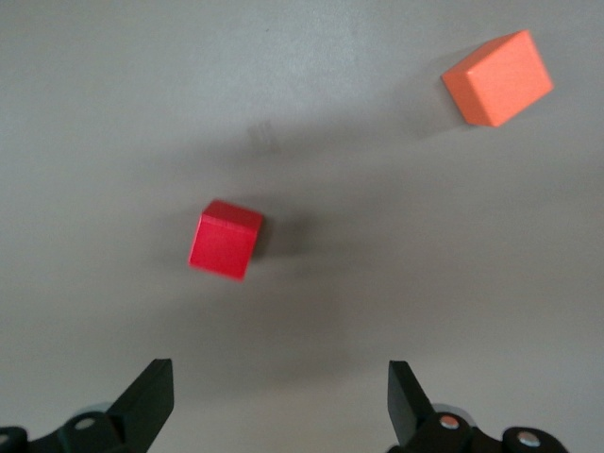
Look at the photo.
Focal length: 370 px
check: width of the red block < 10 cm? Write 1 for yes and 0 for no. 1
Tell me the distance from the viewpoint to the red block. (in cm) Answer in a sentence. It's roughly 29.5 cm from the lens.
